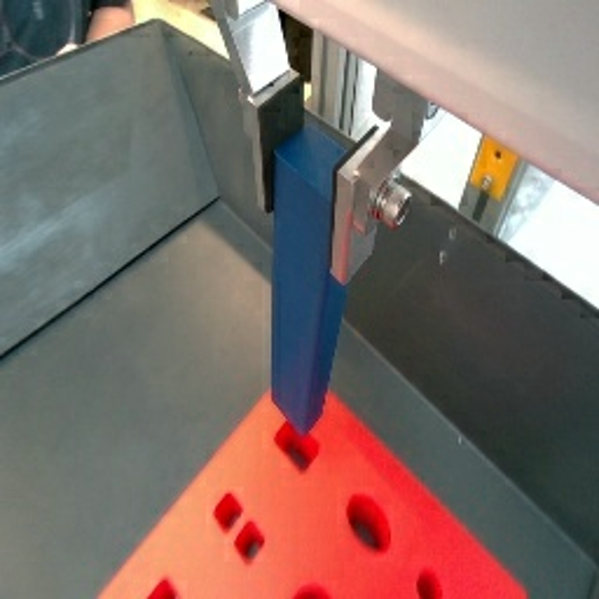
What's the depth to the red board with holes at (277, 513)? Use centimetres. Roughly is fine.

29 cm.

